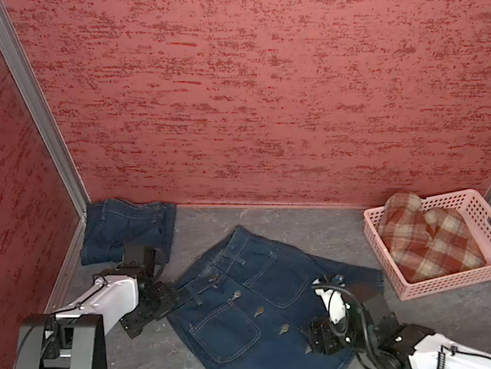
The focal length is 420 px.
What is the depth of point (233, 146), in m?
1.106
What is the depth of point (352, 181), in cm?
120.1
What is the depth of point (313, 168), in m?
1.160
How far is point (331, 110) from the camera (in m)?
1.024
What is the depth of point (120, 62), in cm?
93.5
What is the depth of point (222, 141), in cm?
109.5
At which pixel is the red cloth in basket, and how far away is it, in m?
(412, 236), 1.070 m
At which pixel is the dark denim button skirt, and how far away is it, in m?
(105, 218), 1.135 m
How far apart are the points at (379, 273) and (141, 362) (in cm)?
60.6
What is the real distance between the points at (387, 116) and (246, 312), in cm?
59.0
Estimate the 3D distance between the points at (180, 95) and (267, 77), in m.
0.210
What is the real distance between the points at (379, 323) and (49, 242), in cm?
86.2
